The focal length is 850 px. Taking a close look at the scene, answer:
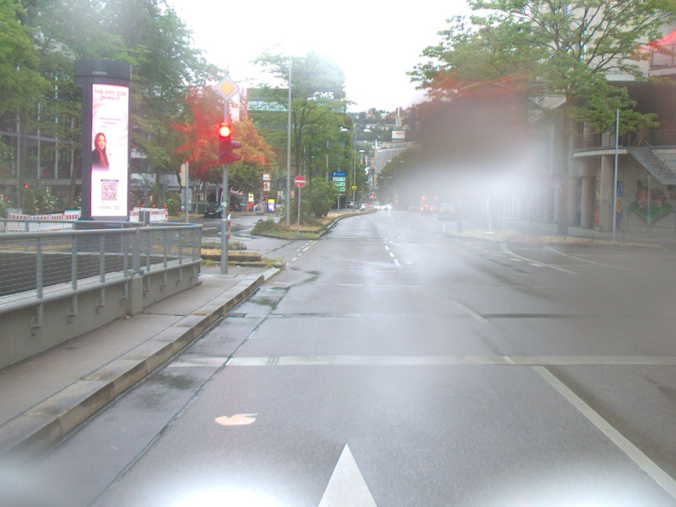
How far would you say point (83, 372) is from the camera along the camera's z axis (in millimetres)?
7629

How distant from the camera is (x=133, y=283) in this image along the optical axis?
37.9ft

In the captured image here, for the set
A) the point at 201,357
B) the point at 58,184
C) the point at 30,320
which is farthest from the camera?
the point at 58,184

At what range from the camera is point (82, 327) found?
31.6 ft

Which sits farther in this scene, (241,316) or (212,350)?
(241,316)

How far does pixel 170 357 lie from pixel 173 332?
992 mm

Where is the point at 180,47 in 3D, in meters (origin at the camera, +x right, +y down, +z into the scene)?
(-13.98, -17.47, 75.77)

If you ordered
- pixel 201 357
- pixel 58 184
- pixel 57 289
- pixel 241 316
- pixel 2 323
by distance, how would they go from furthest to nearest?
pixel 58 184 → pixel 241 316 → pixel 201 357 → pixel 57 289 → pixel 2 323

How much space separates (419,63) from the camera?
49357mm

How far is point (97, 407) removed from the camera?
22.0ft

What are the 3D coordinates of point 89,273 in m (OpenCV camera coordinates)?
(-2.78, 0.21, 9.69)

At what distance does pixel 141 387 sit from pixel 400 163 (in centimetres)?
4044

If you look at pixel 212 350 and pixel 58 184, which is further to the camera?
pixel 58 184

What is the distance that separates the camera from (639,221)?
164 ft

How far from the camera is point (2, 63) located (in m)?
40.6

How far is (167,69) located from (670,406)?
222 feet

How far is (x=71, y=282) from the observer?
360 inches

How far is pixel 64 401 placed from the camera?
651cm

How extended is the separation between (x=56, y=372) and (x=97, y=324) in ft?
8.53

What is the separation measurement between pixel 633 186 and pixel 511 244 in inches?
639

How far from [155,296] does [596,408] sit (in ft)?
25.8

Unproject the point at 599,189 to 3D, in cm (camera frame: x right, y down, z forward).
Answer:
(1757, -408, 5611)

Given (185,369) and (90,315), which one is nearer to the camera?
(185,369)
